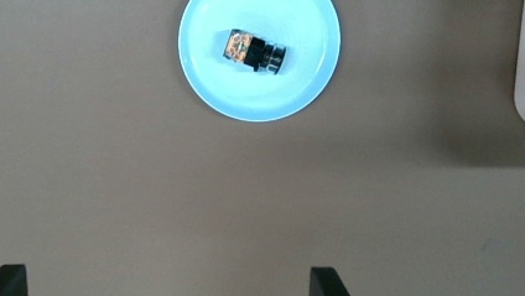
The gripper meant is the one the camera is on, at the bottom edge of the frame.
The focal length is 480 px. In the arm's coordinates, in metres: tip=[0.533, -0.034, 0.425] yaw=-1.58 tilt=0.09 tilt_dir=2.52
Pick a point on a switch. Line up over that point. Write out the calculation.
Switch: pixel (256, 51)
Spot straight below the gripper: (208, 105)
Error right in the image ≈ 0.056 m
Error up in the image ≈ 0.068 m
Image right, in the arm's axes = (cos(yaw), sin(yaw)) = (cos(-1.58), sin(-1.58)) = (-0.009, -1.000)
Image up, in the arm's axes = (-sin(yaw), cos(yaw)) = (1.000, -0.009)
Move = error right * image right + error up * image up = 0.056 * (-0.009, -1.000) + 0.068 * (1.000, -0.009) = (0.067, -0.057) m
Goal = tip + move = (0.533, -0.034) + (0.067, -0.057) = (0.600, -0.091) m
Distance to move = sqrt(0.067^2 + (-0.057)^2) = 0.088 m
Lined up before the move (within 0.02 m)? 0.088 >= 0.02, so no
